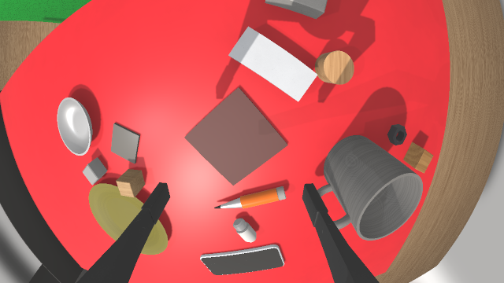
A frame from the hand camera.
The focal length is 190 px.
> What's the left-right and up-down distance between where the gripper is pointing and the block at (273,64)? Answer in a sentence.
To line the gripper up with the block at (273,64), it should move 3.5 centimetres to the right and 9.4 centimetres up.
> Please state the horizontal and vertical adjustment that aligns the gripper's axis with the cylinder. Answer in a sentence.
The horizontal and vertical correction to target the cylinder is 9.6 centimetres to the right and 9.4 centimetres up.
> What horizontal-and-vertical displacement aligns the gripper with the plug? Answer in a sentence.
For the TCP to aim directly at the plug, the required in-plane correction is 0.5 centimetres to the right and 12.2 centimetres down.
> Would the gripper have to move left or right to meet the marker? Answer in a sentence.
The side of the gripper that the marker is on is the right.
